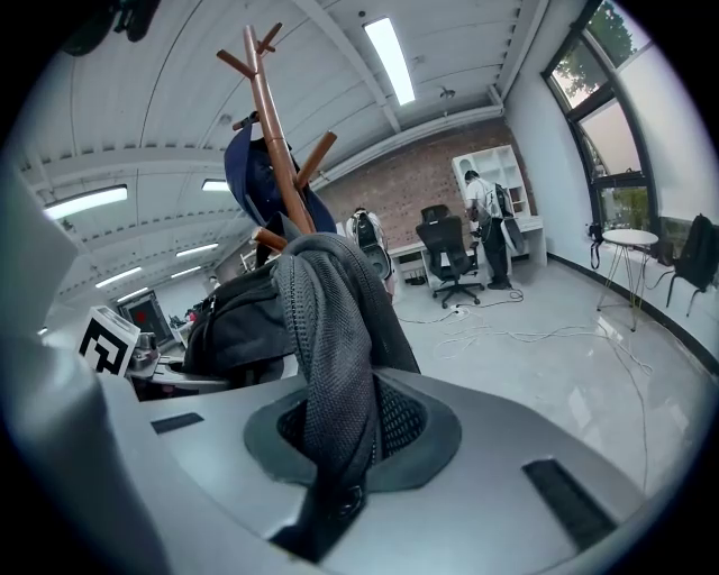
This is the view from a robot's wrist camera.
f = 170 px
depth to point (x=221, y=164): 1.57 metres.
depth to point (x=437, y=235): 1.69 metres.
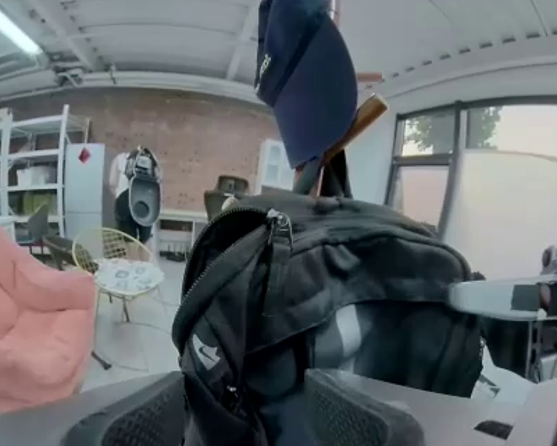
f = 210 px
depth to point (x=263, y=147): 3.23 metres.
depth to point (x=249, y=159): 3.28 metres.
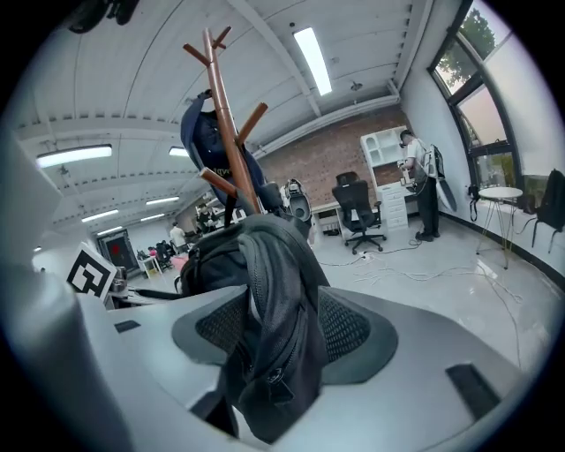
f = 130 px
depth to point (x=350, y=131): 2.44 metres.
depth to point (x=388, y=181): 2.27 metres.
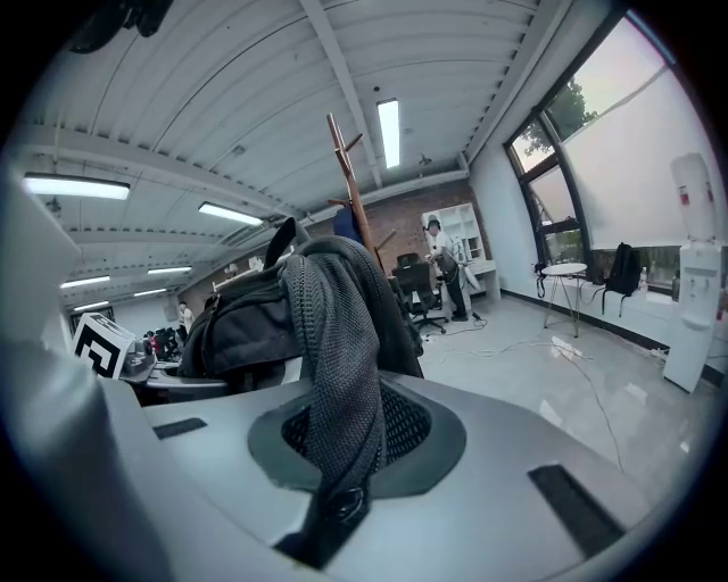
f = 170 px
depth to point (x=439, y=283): 2.37 metres.
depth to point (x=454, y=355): 1.65 metres.
